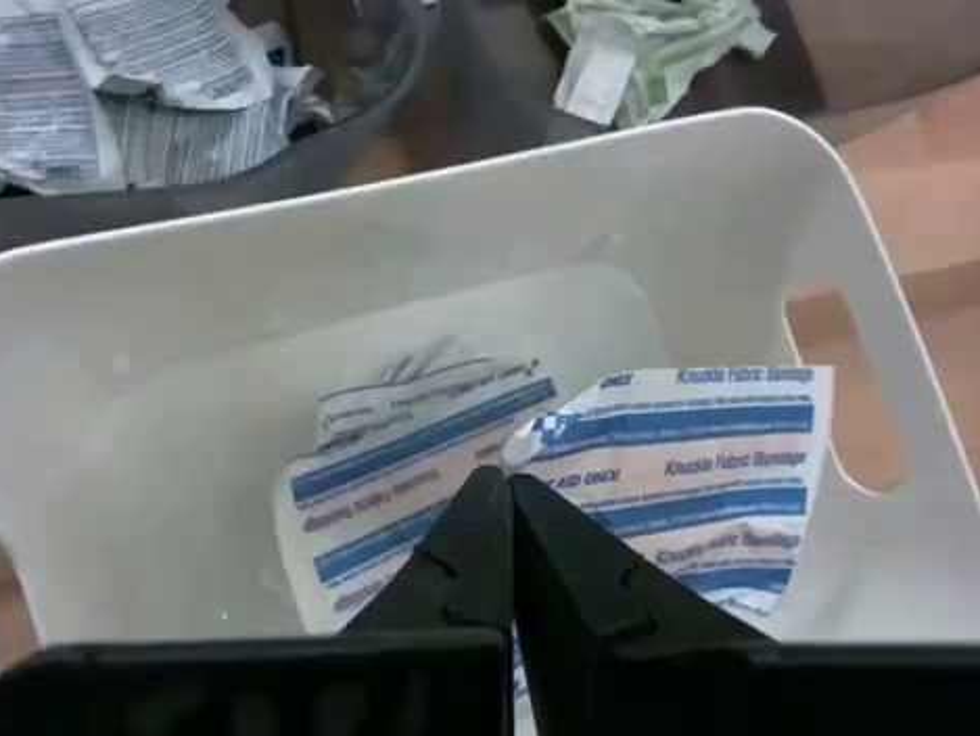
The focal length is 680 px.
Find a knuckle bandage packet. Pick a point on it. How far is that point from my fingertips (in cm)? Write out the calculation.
Where the fingertips would meet: pixel (515, 501), depth ≈ 11.0 cm
Knuckle bandage packet: pixel (682, 450), depth ≈ 13.7 cm
Forward = object depth - fingertip depth = 13.7 - 11.0 = 2.7 cm
Right of the fingertips ≈ 3.6 cm
Down from the fingertips ≈ -0.5 cm
Total distance = sqrt(forward^2 + right^2 + down^2) = sqrt(2.7^2 + 3.6^2 + (-0.5)^2) = 4.5 cm
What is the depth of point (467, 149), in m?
0.22
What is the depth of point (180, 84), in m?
0.18
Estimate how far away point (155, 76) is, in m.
0.17
